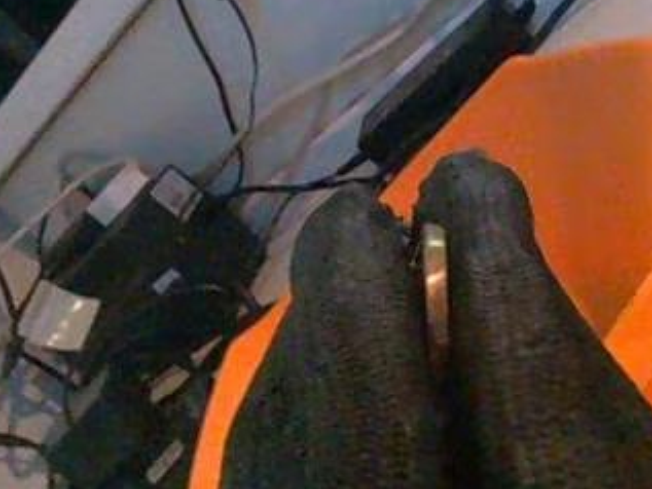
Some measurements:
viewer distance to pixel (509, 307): 7.1 cm.
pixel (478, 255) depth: 7.9 cm.
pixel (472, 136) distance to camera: 29.4 cm.
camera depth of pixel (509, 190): 9.0 cm.
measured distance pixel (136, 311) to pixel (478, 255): 55.5 cm.
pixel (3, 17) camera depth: 68.4 cm.
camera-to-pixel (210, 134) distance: 65.3 cm.
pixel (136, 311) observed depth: 61.1 cm.
